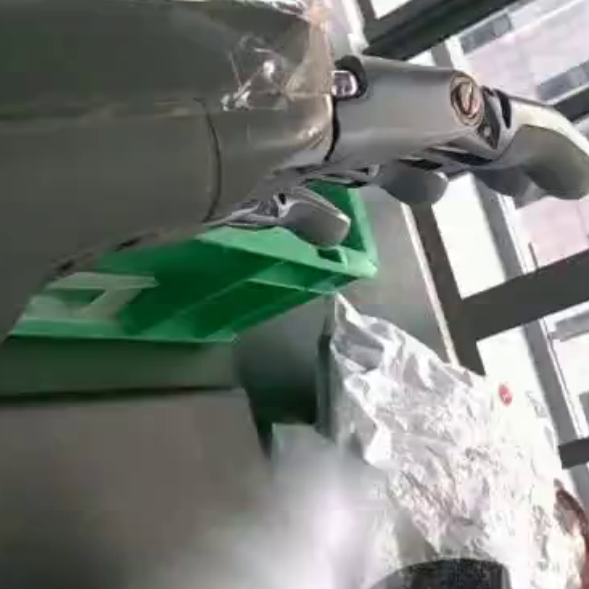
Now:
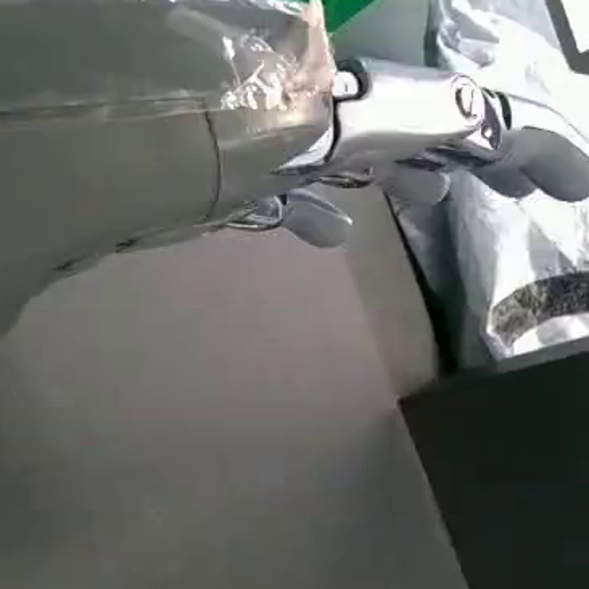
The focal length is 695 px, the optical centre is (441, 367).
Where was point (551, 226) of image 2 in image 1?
[419, 514]
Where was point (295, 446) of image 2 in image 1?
out of view
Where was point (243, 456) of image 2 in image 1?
out of view
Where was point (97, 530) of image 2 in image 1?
out of view
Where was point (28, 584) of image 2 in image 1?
out of view
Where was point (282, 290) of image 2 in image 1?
out of view
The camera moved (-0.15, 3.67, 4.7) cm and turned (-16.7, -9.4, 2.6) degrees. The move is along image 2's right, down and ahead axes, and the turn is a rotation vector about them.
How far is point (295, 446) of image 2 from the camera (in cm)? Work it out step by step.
Same point in image 1: out of view, so can't triangulate
Estimated depth ≈ 23.4 cm
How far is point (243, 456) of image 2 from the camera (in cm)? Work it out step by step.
Same point in image 1: out of view, so can't triangulate
Estimated depth ≈ 21.6 cm
